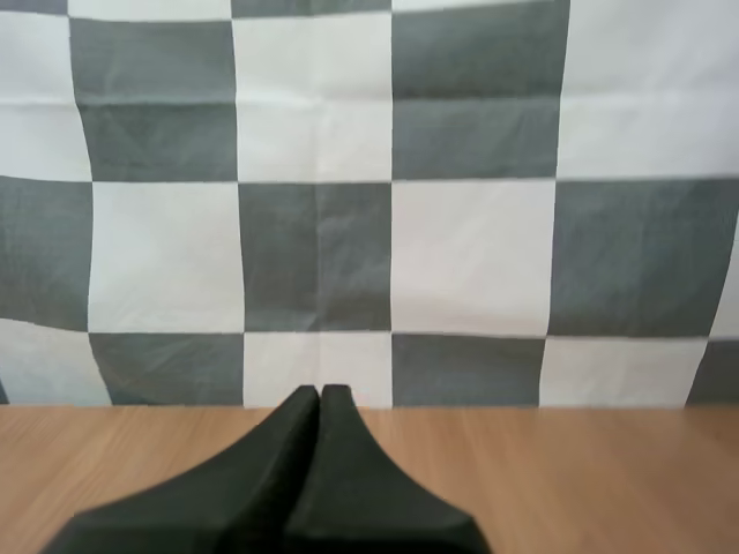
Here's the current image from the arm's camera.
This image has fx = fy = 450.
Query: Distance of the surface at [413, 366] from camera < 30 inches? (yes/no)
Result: Yes.
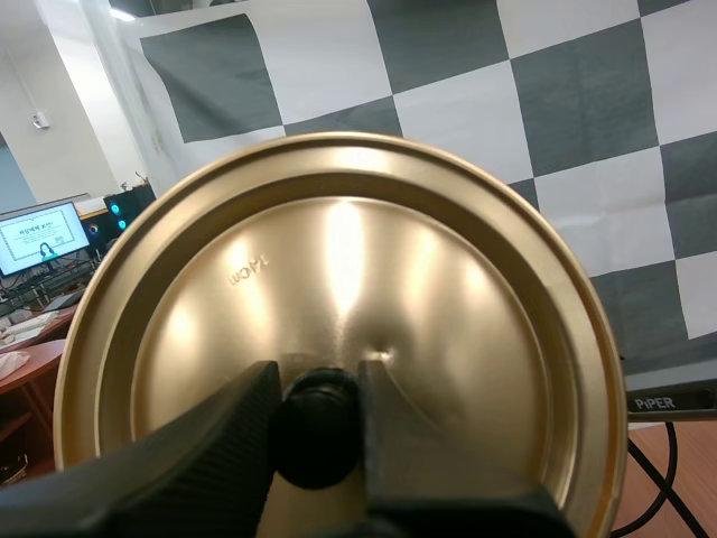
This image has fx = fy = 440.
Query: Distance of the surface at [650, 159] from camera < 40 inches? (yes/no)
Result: Yes.
